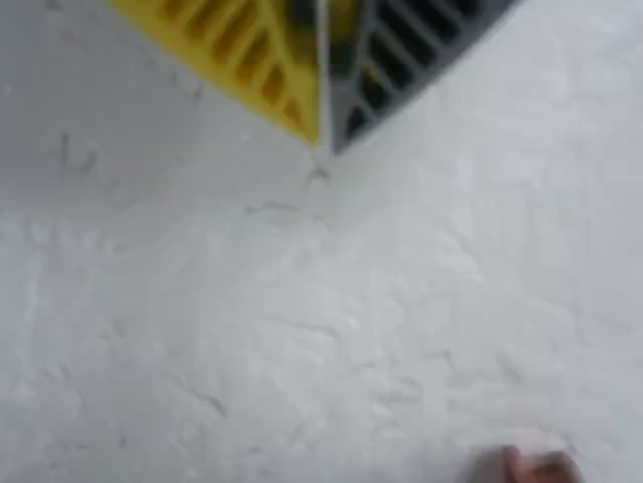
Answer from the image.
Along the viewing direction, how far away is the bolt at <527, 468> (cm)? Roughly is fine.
14
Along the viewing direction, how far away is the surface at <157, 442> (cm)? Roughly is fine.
14
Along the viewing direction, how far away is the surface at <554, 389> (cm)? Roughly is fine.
15
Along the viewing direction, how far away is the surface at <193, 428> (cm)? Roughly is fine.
14
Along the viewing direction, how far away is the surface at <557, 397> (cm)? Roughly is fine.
15
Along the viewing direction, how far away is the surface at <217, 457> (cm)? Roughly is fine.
14
